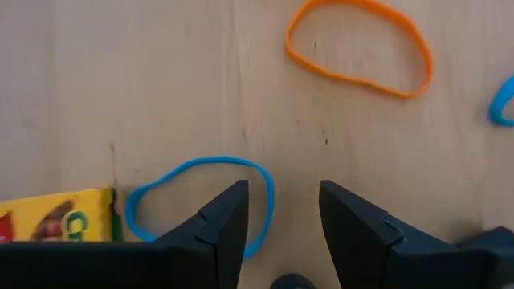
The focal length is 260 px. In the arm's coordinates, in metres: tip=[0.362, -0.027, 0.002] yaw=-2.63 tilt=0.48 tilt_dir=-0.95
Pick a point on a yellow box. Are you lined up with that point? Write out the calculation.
Yellow box: at (52, 217)
Going straight down, the gripper lands at: (282, 191)
Error right in the picture ≈ -0.102 m
Error up in the picture ≈ -0.012 m
Picture right, in the arm's axes = (cos(yaw), sin(yaw)) = (cos(-2.63), sin(-2.63)) = (-0.872, -0.490)
Picture up, in the arm's axes = (-sin(yaw), cos(yaw)) = (0.490, -0.872)
Move = error right * picture right + error up * picture up = -0.102 * (-0.872, -0.490) + (-0.012) * (0.490, -0.872) = (0.083, 0.060) m
New position = tip + move = (0.362, -0.027) + (0.083, 0.060) = (0.445, 0.033) m
Length of the move = sqrt(0.083^2 + 0.060^2) = 0.102 m
Lined up (within 0.02 m)? 0.102 >= 0.02, so no
